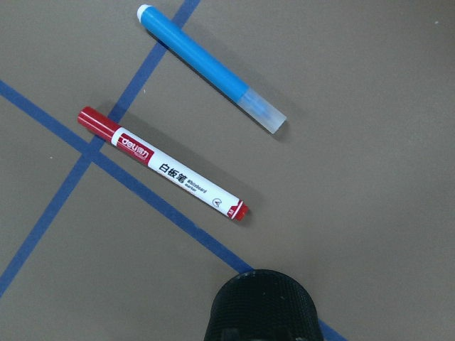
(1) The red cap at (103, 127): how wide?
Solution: Probably around 1.4 cm.
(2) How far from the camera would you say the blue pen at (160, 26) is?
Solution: Approximately 23.6 cm.
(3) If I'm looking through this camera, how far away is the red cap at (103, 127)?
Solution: I'd say 24.4 cm.
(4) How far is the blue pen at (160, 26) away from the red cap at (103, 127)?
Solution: I'd say 8.5 cm.
